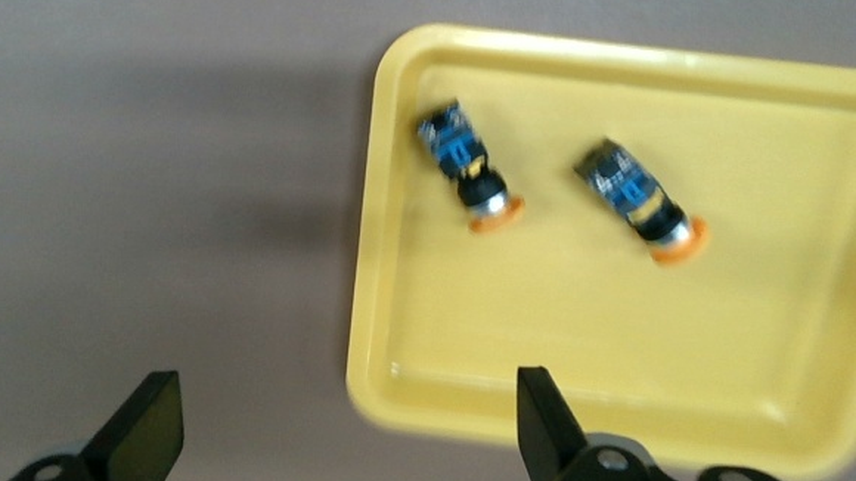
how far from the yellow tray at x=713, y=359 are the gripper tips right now Close to 329 millimeters.
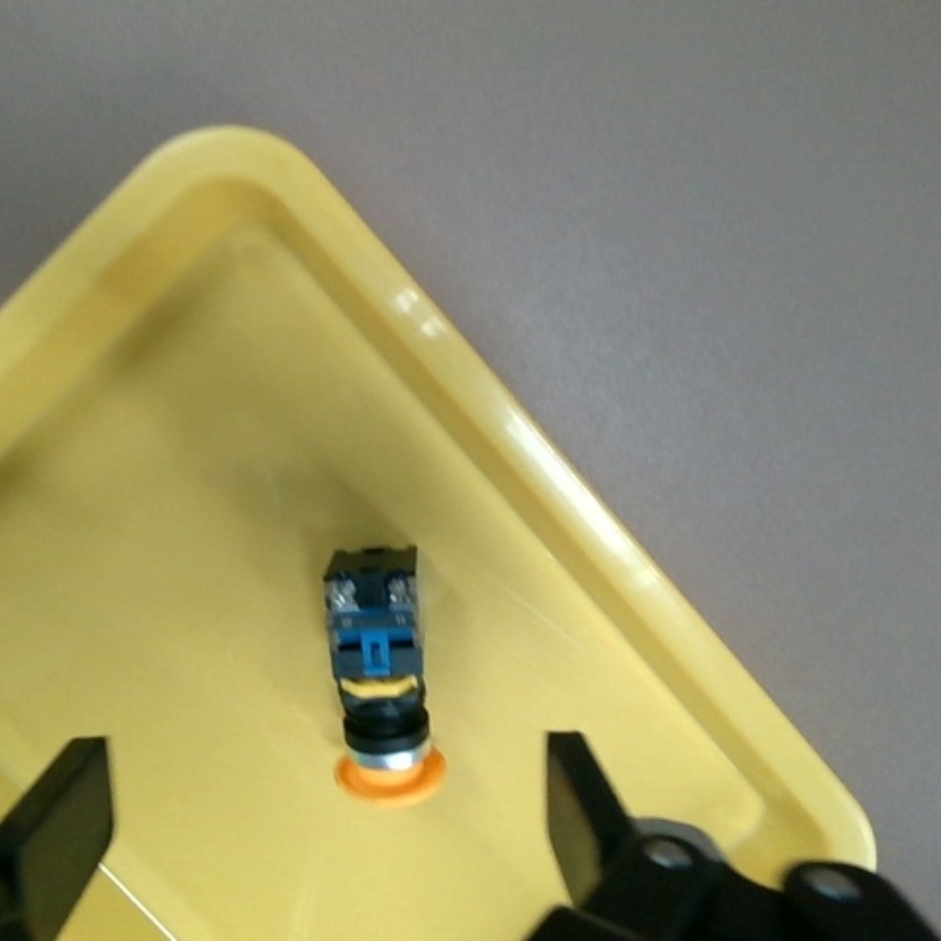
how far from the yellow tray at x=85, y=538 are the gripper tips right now Close to 149 millimeters.
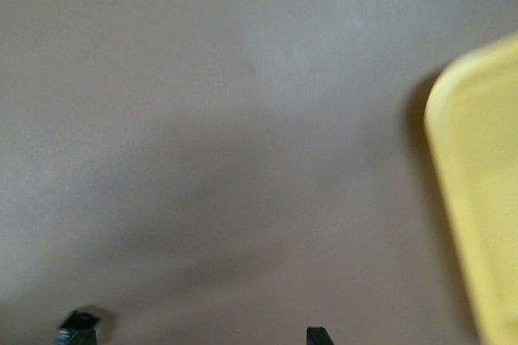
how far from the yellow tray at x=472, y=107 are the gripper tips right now Close to 270 millimeters.
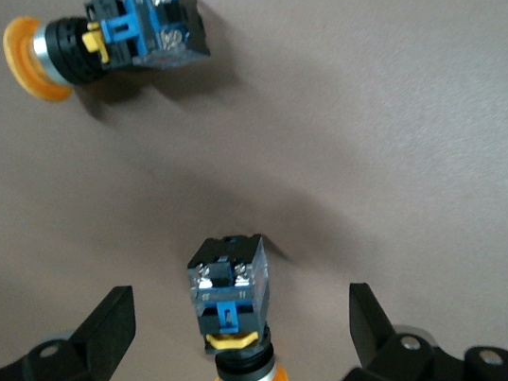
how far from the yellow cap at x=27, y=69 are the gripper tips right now Close to 135 millimeters.
